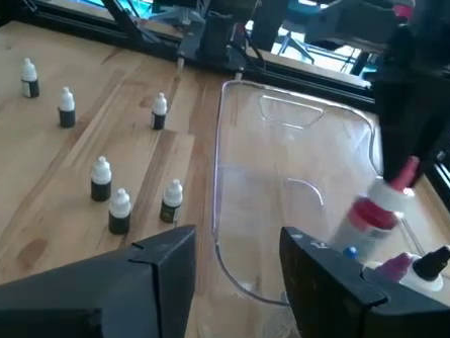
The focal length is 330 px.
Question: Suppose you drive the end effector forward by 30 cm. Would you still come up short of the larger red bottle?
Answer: No.

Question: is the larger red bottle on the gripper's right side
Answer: Yes.

